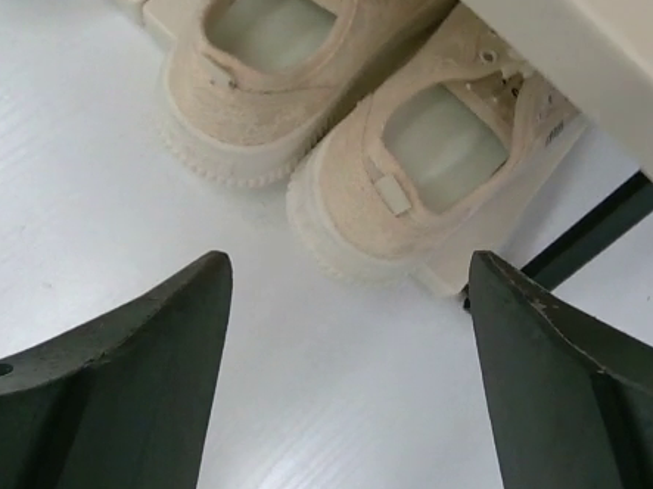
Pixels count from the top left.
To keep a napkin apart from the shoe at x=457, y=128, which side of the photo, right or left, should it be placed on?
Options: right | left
left

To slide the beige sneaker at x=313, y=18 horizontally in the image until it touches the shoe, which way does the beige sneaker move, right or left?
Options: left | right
right

